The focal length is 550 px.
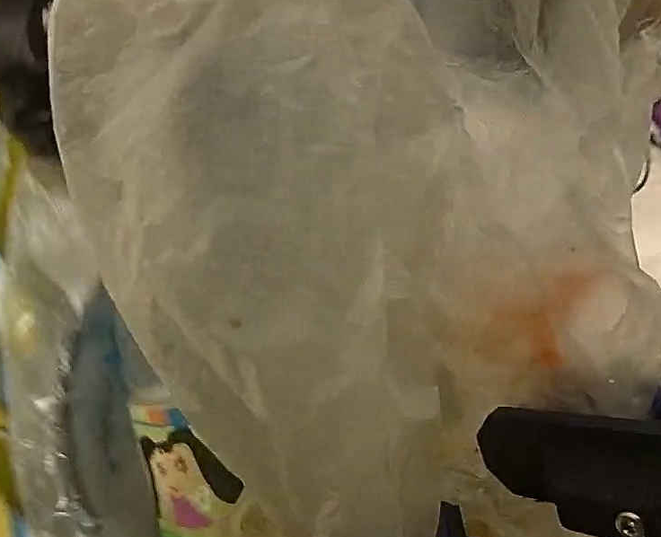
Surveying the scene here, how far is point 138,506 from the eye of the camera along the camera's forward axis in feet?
0.737

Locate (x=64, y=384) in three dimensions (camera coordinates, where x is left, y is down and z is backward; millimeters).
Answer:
(124, 48, -230)

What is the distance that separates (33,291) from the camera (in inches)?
9.56

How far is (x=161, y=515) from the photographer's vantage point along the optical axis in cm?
22.3

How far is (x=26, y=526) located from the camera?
0.719ft

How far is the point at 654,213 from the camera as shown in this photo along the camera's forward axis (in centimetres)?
74.2

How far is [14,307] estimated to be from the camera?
245 mm

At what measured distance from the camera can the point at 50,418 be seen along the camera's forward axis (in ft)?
0.732

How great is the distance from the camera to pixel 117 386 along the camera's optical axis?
263 millimetres

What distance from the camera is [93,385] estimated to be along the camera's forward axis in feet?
0.813
